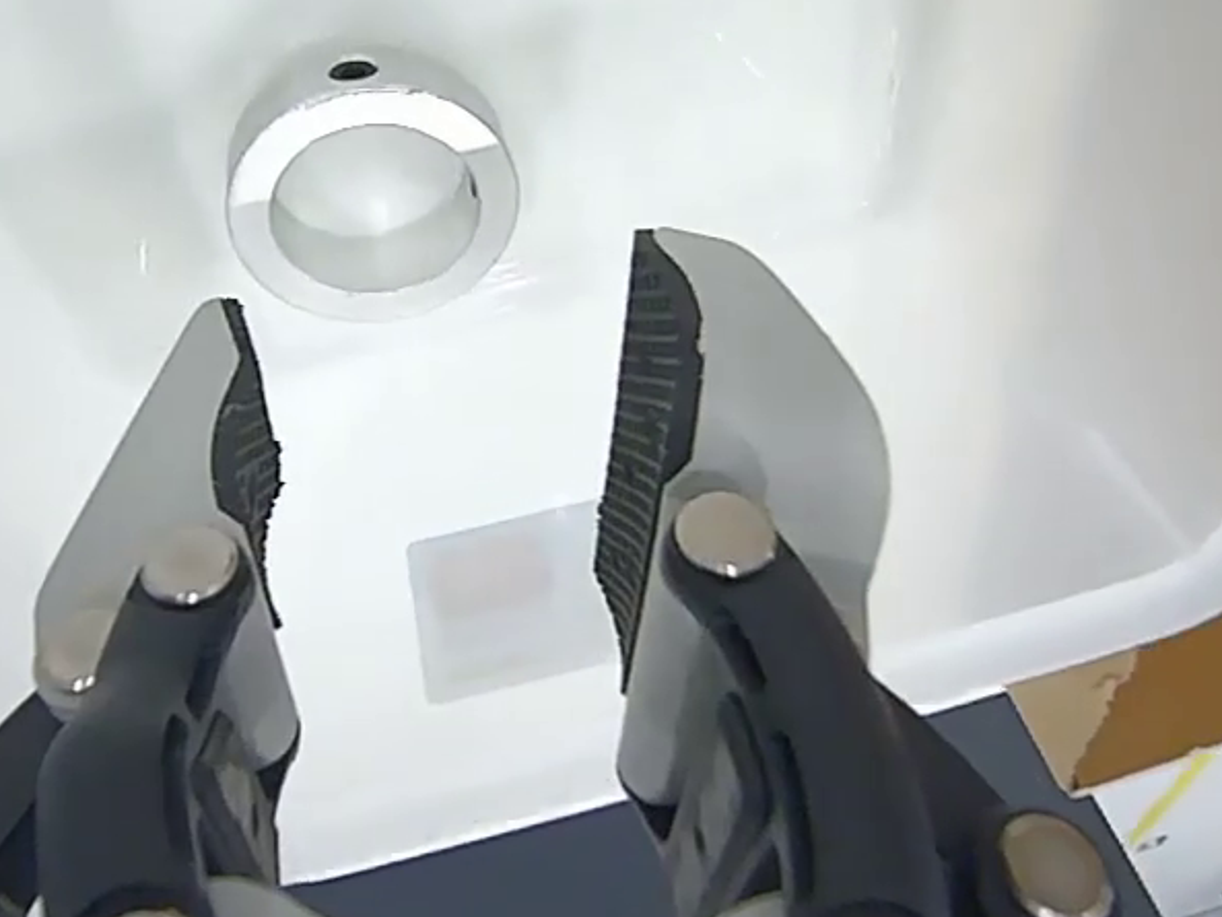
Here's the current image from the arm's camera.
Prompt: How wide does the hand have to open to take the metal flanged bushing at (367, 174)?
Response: From the image, the width of the metal flanged bushing at (367, 174) is estimated at 4.9 centimeters.

